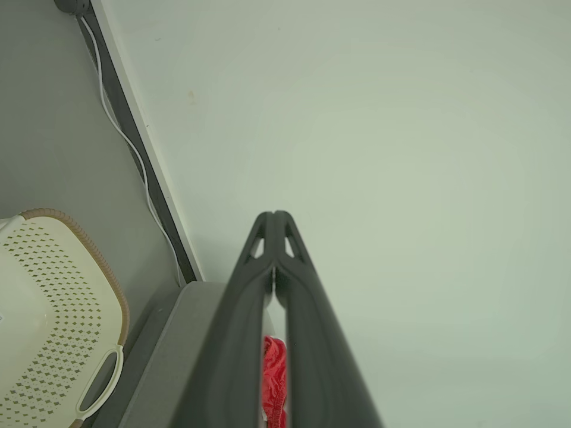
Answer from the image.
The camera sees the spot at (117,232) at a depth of 602 millimeters.
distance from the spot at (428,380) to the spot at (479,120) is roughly 965 millimeters
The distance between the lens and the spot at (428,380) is 1088 millimeters.
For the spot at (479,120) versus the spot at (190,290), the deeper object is the spot at (190,290).
